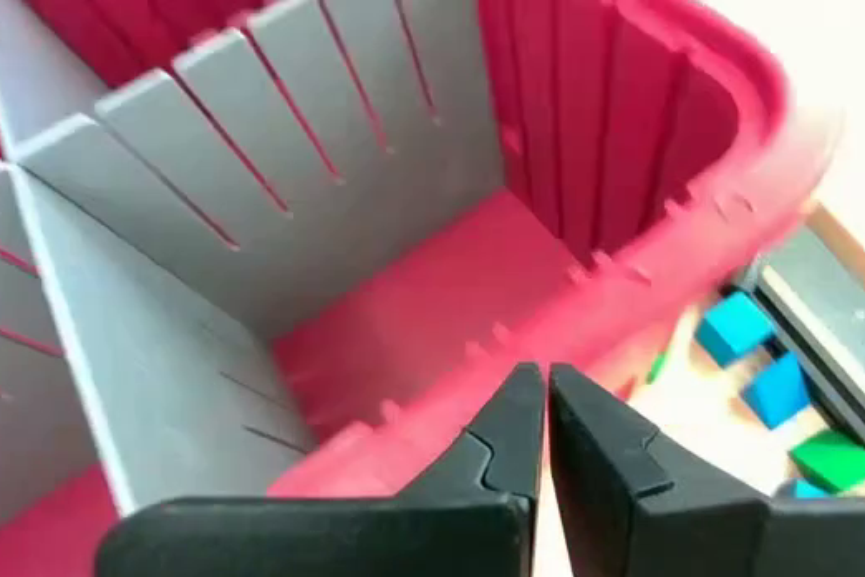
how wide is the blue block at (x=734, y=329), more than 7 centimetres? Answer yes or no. no
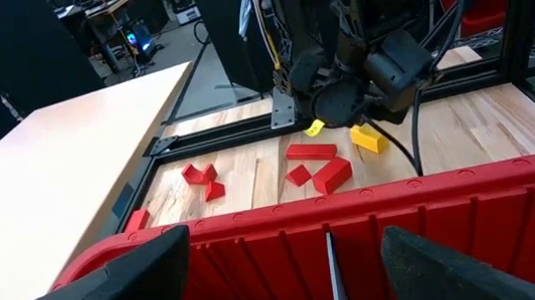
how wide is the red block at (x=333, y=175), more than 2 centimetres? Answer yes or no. yes
